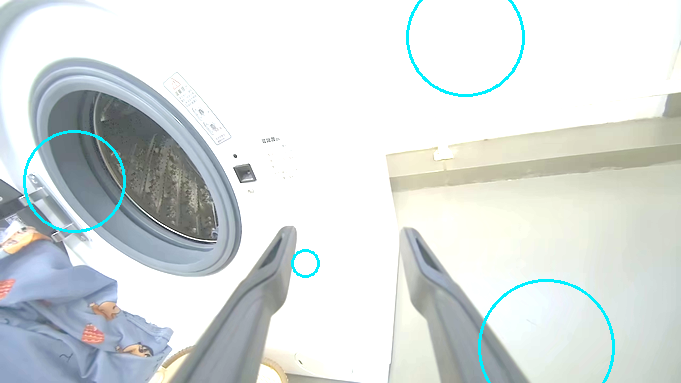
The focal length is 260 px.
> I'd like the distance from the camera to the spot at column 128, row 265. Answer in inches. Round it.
19 inches
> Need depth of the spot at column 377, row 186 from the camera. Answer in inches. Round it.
21 inches
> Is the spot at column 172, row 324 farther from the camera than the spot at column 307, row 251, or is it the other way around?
The spot at column 172, row 324
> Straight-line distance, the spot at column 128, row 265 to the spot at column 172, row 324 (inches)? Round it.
6 inches
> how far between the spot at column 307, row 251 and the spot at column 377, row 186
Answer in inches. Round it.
10 inches
